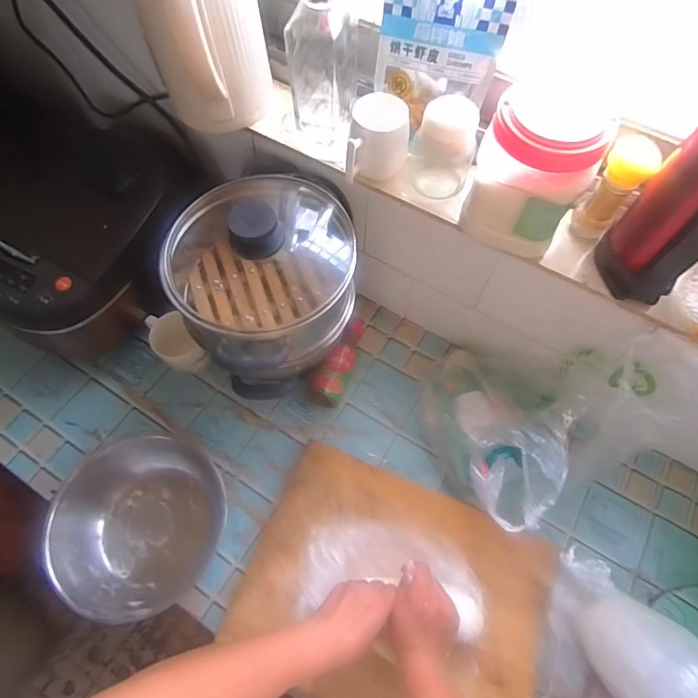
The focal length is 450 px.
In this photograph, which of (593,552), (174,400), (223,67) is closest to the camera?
(223,67)

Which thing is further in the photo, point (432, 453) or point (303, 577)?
point (432, 453)

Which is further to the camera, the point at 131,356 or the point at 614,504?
the point at 131,356

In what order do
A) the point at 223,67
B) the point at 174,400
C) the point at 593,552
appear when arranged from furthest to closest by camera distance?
the point at 174,400
the point at 593,552
the point at 223,67

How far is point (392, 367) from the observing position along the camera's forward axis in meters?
0.81

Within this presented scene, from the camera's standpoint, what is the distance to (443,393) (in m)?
0.72

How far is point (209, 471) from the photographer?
2.125ft

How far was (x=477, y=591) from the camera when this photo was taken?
623 mm

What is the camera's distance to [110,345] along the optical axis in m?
0.81

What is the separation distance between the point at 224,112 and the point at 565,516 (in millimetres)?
764

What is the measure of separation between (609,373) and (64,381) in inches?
34.09

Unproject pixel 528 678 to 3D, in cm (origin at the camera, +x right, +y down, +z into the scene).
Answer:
(23.5, 43.2, 59.3)

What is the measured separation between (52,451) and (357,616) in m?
0.57

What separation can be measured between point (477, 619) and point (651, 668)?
0.597ft

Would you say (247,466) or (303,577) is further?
(247,466)

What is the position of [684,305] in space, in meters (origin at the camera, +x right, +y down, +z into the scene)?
(0.383, -0.050, 0.516)

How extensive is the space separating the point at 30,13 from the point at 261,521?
0.82 metres

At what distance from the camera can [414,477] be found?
0.72 meters

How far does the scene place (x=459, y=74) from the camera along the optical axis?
1.817ft

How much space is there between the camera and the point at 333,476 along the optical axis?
2.293 feet

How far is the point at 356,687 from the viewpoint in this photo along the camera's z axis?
1.842 feet

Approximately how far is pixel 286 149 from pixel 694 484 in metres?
0.81

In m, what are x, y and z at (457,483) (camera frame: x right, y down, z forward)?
(0.168, 0.208, 0.699)
